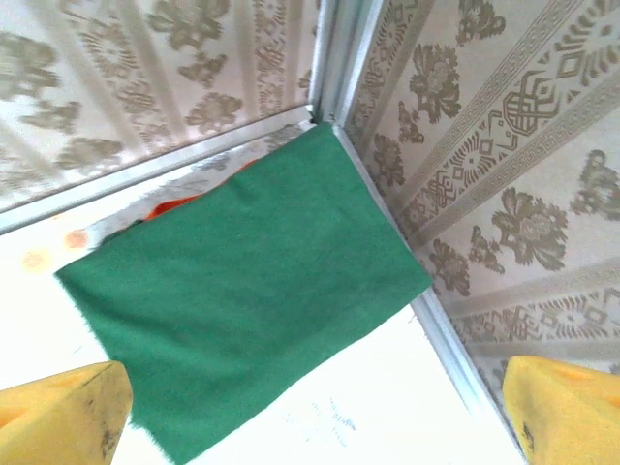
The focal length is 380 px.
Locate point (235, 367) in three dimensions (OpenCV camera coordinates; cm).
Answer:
(-7.0, 12.3, 34.3)

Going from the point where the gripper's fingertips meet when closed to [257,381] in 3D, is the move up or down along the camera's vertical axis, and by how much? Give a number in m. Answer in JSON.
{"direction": "down", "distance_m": 0.100}

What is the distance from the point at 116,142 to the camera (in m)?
0.41

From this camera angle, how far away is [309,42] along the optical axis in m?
0.40

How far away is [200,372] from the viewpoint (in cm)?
34.0

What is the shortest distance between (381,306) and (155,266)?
0.22 metres

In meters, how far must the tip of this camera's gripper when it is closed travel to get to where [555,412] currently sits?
0.05

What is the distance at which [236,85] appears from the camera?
1.344ft

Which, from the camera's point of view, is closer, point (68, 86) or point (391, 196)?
point (68, 86)

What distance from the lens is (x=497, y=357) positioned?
1.273 feet

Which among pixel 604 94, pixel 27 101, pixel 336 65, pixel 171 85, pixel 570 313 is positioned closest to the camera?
pixel 604 94

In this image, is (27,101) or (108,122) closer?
(27,101)

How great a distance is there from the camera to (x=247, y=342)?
350 mm

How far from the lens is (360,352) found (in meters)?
0.40

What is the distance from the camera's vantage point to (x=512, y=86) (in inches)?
9.49

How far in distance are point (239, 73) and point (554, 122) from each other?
11.71 inches

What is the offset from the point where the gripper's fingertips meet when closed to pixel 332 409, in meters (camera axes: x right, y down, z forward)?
(0.019, 0.142, 0.284)

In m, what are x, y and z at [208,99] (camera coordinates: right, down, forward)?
(-0.113, -0.144, 0.409)

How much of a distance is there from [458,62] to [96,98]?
0.31m

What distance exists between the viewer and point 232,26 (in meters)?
0.34

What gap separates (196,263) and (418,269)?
22.4 centimetres

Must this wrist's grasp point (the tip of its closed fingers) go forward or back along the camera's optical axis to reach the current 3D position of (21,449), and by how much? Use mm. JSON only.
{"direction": "back", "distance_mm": 33}

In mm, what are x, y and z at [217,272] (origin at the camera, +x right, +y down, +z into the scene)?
(-91, 39, 361)

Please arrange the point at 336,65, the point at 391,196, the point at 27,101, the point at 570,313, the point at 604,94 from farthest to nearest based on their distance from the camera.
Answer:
the point at 391,196 > the point at 336,65 > the point at 27,101 > the point at 570,313 > the point at 604,94

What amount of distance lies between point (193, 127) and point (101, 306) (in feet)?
0.72

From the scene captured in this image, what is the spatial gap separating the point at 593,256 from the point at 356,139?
0.31 metres

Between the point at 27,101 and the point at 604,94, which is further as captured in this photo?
the point at 27,101
